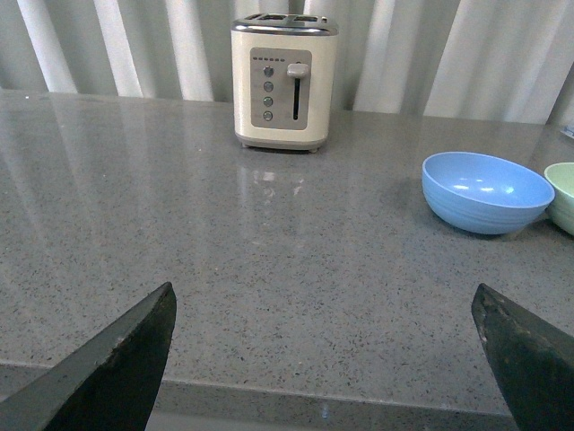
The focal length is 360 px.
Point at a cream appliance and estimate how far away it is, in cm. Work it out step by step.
Position in the image: (283, 53)
Edges: (233, 77), (332, 85)
Apparent size = √((332 − 233)² + (85 − 77)²) = 99 px
Actual size ≈ 14.4 cm
Distance from the camera = focal length × actual size / apparent size = 360 × 14.4 / 99 = 52.4 cm
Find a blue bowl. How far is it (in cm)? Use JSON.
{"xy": [482, 193], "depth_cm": 44.6}
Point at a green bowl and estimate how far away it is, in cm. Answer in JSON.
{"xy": [559, 174], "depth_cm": 43.3}
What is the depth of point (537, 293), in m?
0.32
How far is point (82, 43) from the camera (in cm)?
81.0
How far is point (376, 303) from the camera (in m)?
0.30
